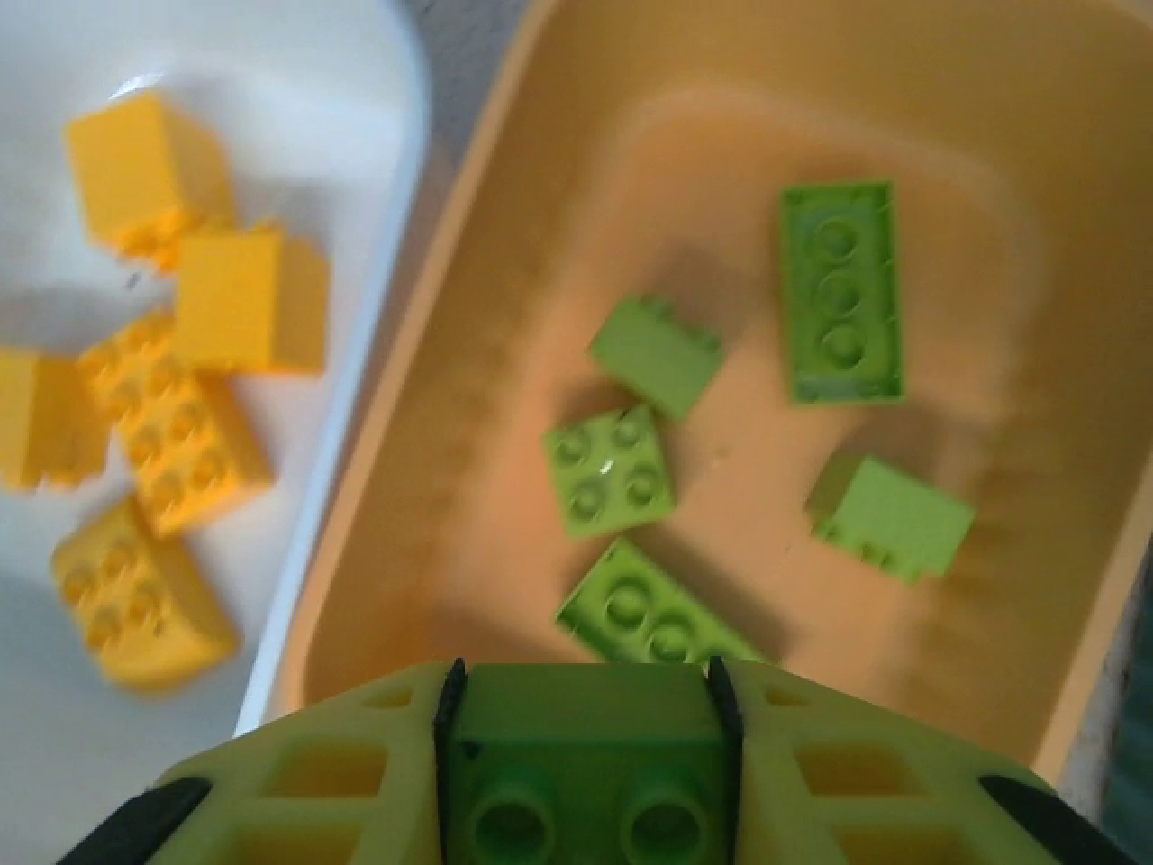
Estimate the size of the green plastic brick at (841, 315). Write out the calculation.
Real size: about 6.3 cm
Edge pixels: (835, 185), (846, 401)
Size in pixels = sqrt((846 - 835)^2 + (401 - 185)^2) = 216 px
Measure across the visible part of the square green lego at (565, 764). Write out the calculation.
Real size: about 2.7 cm
Edge pixels: (442, 764), (734, 764)
Size in pixels = 734 - 442 = 292 px
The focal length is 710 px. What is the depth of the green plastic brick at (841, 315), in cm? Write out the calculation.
Distance = focal length * real size / size in pixels = 710 * 6.3 / 216 = 20.7 cm
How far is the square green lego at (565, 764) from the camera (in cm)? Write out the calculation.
Distance = focal length * real size / size in pixels = 710 * 2.7 / 292 = 6.6 cm
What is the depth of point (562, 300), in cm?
21.8
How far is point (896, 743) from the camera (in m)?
0.067
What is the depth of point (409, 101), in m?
0.165
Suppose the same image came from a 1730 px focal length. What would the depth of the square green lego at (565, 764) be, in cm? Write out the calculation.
Distance = focal length * real size / size in pixels = 1730 * 2.7 / 292 = 16.0 cm
